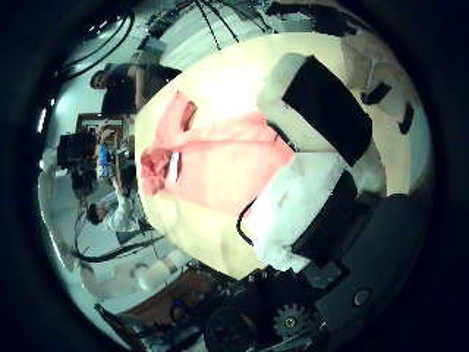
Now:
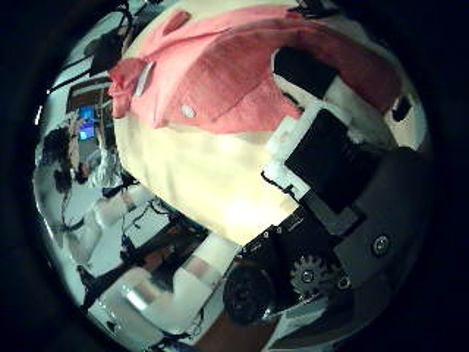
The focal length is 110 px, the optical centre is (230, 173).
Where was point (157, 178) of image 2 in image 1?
[209, 253]
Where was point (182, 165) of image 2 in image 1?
[246, 253]
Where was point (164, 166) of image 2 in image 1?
[223, 249]
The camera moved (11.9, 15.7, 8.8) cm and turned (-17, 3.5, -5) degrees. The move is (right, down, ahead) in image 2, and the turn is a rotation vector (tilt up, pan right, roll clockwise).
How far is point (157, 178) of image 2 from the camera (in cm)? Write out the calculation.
In image 1: (209, 253)
Lens distortion: too large to triangulate
Depth by eye ≈ 32.4 cm
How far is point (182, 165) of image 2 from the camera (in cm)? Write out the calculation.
In image 1: (246, 253)
Lens distortion: too large to triangulate
Depth by eye ≈ 23.6 cm
